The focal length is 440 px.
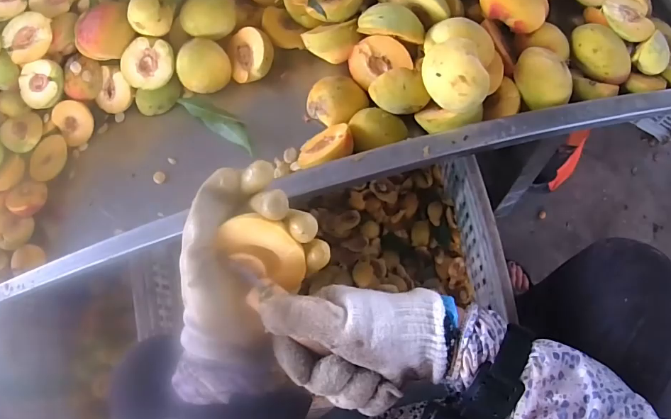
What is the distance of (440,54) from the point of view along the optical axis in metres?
0.317

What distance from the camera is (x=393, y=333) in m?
0.264

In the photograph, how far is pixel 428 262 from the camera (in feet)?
2.173

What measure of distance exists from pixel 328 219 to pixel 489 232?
0.846 feet

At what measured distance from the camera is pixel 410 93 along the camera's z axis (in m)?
0.355

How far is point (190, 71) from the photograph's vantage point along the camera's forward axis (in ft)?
1.335

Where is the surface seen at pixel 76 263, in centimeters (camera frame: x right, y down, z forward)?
(-24.6, 4.4, 36.3)

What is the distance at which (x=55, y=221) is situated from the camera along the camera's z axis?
43.8 centimetres

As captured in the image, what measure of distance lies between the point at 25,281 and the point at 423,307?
0.389 m

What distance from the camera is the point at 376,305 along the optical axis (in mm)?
275

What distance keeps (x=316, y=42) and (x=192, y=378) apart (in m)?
0.315

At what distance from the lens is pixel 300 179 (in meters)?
0.347

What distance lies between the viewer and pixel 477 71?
30.6cm

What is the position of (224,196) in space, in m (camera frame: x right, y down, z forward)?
(-0.074, -0.010, 0.287)

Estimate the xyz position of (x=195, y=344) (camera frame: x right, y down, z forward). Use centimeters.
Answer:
(-9.6, 9.2, 27.9)
